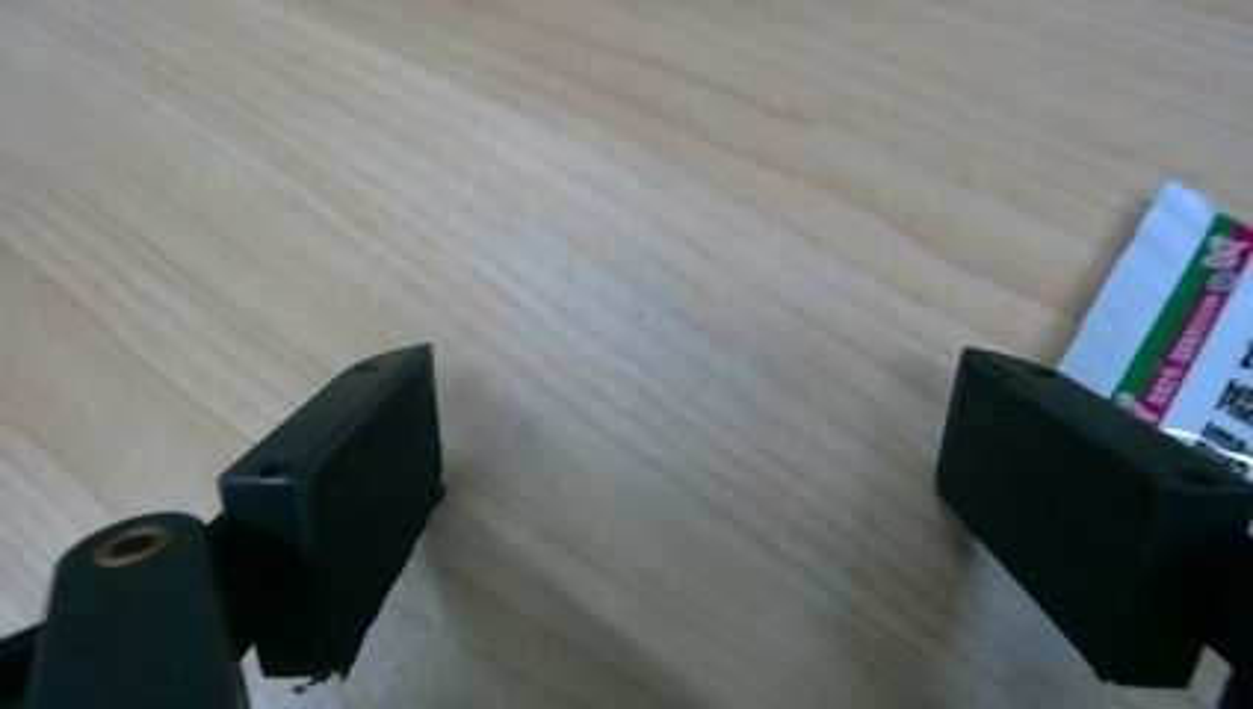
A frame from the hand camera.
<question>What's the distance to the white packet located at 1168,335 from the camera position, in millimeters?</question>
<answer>107</answer>
